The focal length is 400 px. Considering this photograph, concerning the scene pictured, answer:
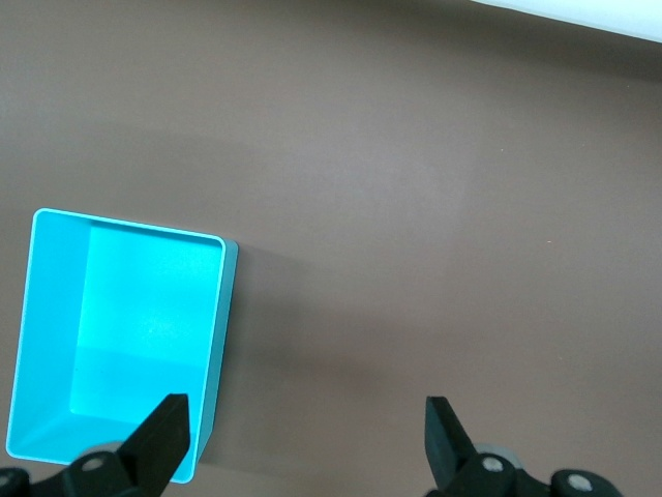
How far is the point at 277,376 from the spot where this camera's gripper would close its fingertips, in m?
0.47

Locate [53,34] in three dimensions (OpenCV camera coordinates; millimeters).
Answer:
(-411, -319, 583)

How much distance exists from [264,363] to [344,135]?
0.36m

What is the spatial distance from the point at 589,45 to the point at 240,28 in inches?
19.96

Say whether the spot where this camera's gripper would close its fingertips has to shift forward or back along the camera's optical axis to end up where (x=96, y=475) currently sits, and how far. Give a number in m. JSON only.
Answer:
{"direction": "back", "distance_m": 0.064}

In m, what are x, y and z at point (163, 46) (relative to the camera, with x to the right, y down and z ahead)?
(-0.249, -0.303, 0.582)

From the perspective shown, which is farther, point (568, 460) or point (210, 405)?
point (568, 460)

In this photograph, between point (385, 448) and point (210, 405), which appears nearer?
point (210, 405)

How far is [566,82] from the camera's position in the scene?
22.83 inches

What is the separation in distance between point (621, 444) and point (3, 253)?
38.82 inches

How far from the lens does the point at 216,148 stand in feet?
1.94

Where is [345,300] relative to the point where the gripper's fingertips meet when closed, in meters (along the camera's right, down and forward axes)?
(0.028, 0.009, 0.438)

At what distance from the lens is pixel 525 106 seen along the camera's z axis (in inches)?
22.94

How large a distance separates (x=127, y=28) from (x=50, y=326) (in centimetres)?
44.0

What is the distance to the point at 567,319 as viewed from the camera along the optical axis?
600 mm

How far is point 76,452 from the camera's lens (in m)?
0.54

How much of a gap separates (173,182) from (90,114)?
15.9 centimetres

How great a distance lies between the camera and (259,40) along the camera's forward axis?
1.904ft

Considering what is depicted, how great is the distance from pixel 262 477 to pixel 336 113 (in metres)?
0.57

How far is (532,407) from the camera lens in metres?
0.61

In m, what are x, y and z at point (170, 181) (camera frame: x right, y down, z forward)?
(-0.244, -0.106, 0.594)

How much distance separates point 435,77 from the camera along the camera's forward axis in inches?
22.89

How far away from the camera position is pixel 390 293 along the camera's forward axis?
60.0 centimetres

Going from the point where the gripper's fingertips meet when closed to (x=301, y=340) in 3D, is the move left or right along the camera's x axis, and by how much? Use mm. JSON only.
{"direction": "left", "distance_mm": 39}
